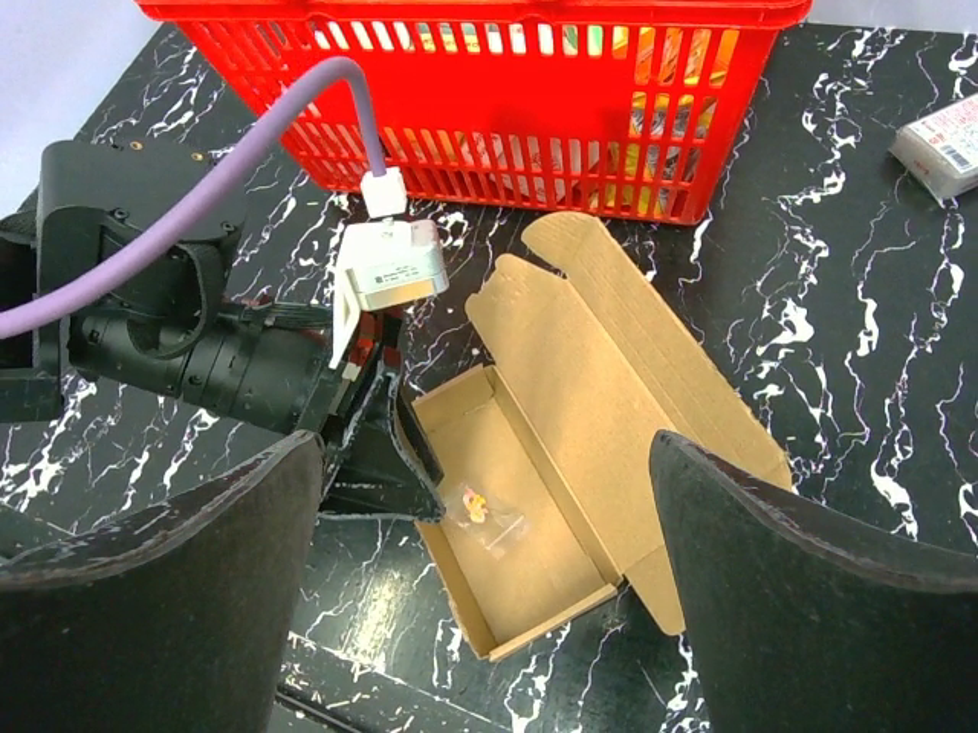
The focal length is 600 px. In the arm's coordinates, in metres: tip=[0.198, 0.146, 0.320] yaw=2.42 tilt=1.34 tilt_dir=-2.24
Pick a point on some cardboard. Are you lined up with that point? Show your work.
Cardboard: at (547, 428)
Where the gripper would land, going straight down: (580, 592)
Gap right in the picture ≈ -0.011 m
Gap up in the picture ≈ 0.102 m
Picture right, in the arm's axes = (cos(yaw), sin(yaw)) = (cos(2.42), sin(2.42)) = (-0.751, 0.661)
Picture up, in the arm's axes = (-sin(yaw), cos(yaw)) = (-0.661, -0.751)
Move = gap right × picture right + gap up × picture up = -0.011 × (-0.751, 0.661) + 0.102 × (-0.661, -0.751) = (-0.059, -0.084) m
New position = tip + move = (0.198, 0.146) + (-0.059, -0.084) = (0.139, 0.062) m
Distance to move = √((-0.059)² + (-0.084)²) = 0.103 m
Lined up (within 0.02 m)? 0.103 ≥ 0.02, so no
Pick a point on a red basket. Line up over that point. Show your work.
Red basket: at (602, 107)
Where the gripper would land, going straight down: (580, 592)
Gap right in the picture ≈ 0.047 m
Gap up in the picture ≈ 0.298 m
Picture right, in the arm's axes = (cos(yaw), sin(yaw)) = (cos(2.42), sin(2.42)) = (-0.751, 0.661)
Picture up, in the arm's axes = (-sin(yaw), cos(yaw)) = (-0.661, -0.751)
Move = gap right × picture right + gap up × picture up = 0.047 × (-0.751, 0.661) + 0.298 × (-0.661, -0.751) = (-0.232, -0.193) m
New position = tip + move = (0.198, 0.146) + (-0.232, -0.193) = (-0.034, -0.047) m
Distance to move = √((-0.232)² + (-0.193)²) = 0.302 m
Lined up already (within 0.02 m)? 0.302 ≥ 0.02, so no
